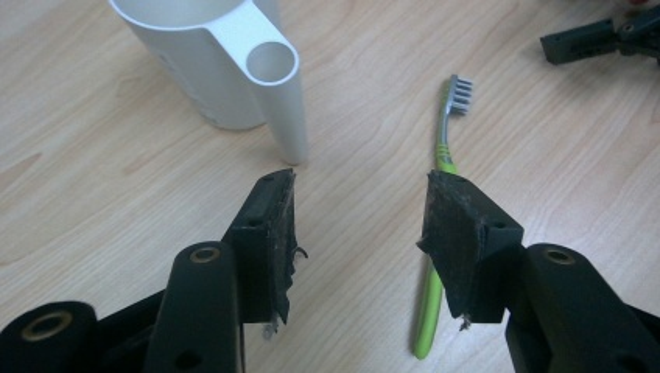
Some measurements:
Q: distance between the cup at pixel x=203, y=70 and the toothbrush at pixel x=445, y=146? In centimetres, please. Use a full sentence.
A string stretched from the cup at pixel x=203, y=70 to the toothbrush at pixel x=445, y=146 would measure 15.1 cm.
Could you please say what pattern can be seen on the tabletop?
A light wood grain.
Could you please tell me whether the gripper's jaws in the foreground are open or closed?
They are open.
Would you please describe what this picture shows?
A black robotic gripper reaches over a light wooden surface holding a green and grey toothbrush and a pale cup with a tube-shaped holder on its side, with part of another black device at the upper right.
